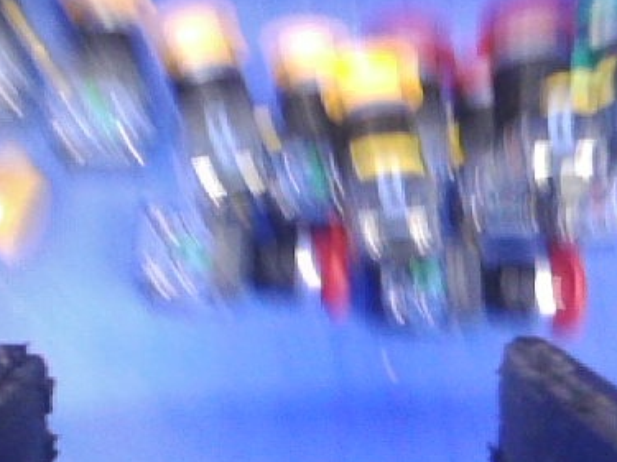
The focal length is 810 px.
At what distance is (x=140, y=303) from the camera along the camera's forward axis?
0.322 meters

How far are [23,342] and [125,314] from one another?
0.040 meters

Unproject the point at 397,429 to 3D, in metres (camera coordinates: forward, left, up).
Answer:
(0.331, -0.035, -0.080)

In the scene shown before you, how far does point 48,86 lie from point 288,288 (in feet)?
0.396

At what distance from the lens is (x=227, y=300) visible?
0.321 meters

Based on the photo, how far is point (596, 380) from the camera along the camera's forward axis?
0.102 metres

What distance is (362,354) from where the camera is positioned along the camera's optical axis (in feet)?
1.094

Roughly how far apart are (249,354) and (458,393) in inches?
3.42

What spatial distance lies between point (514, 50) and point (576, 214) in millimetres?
68

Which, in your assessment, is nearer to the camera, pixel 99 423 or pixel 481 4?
pixel 99 423

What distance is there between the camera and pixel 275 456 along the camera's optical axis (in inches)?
12.63

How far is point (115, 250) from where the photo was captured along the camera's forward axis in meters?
0.320

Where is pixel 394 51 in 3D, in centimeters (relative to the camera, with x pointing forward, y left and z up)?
(31.8, -3.3, 7.0)

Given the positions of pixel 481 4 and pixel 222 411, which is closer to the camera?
pixel 222 411

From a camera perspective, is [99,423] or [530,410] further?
[99,423]

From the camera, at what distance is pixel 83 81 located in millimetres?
291

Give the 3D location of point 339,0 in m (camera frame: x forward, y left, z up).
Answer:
(0.350, -0.013, 0.100)

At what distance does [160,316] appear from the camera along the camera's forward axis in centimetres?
32.2

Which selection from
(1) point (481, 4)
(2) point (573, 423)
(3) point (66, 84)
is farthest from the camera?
(1) point (481, 4)

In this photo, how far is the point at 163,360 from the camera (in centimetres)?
32.1

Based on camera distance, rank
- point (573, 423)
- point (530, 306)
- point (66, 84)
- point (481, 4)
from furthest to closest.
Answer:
point (481, 4), point (530, 306), point (66, 84), point (573, 423)
